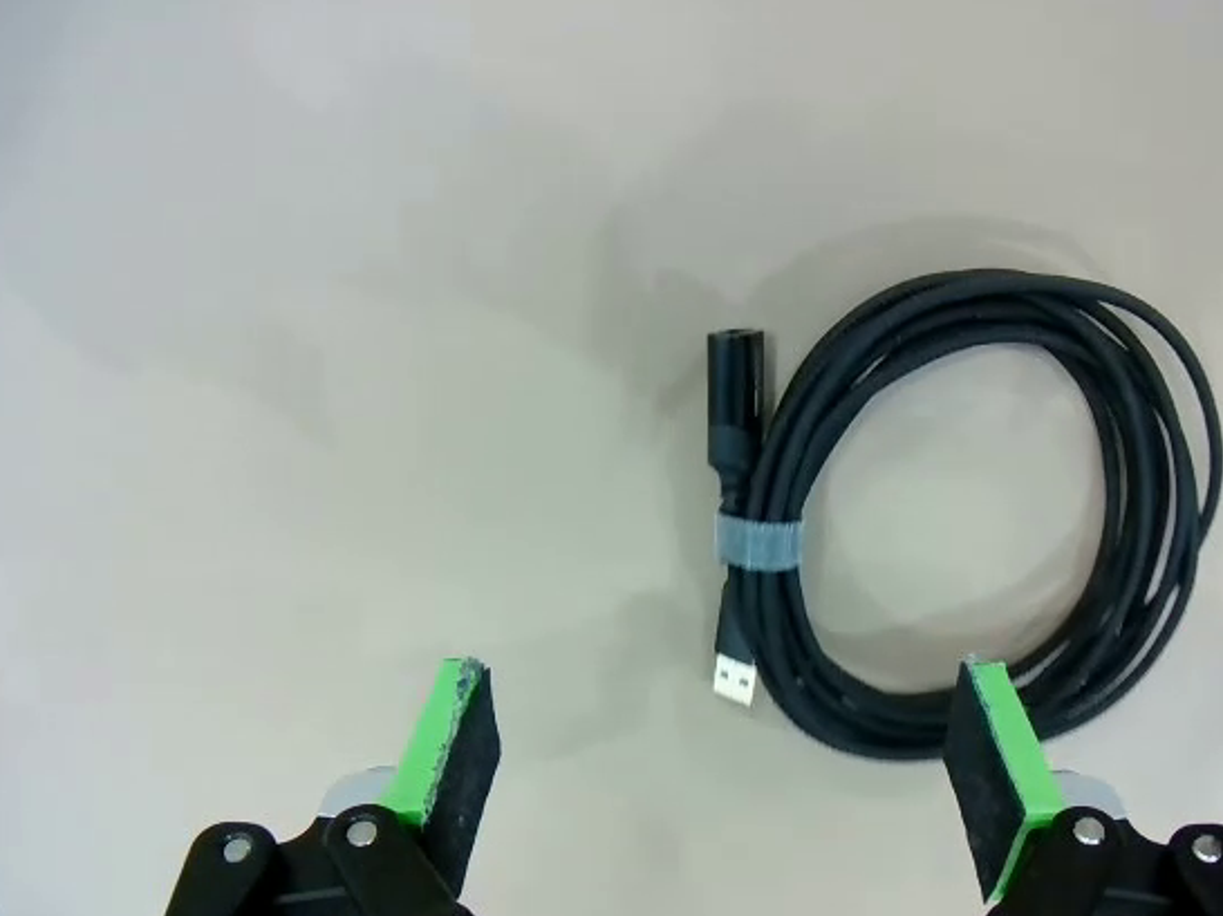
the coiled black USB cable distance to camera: 0.207 m.
